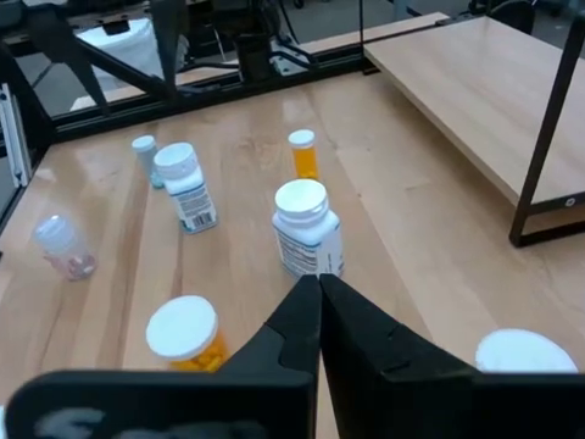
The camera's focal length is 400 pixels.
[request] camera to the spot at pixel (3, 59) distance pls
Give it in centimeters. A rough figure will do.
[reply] Approximately 53 cm.
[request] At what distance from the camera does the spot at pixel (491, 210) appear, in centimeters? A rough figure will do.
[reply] About 37 cm from the camera.
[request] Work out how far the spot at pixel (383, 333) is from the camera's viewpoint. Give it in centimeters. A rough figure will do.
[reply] 7 cm from the camera.
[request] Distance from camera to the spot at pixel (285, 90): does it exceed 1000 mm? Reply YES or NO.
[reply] NO
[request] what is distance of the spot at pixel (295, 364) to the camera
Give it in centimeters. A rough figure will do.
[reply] Estimated at 6 cm.
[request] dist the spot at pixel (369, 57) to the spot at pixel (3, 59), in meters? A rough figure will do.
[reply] Around 0.52 m, point to point.
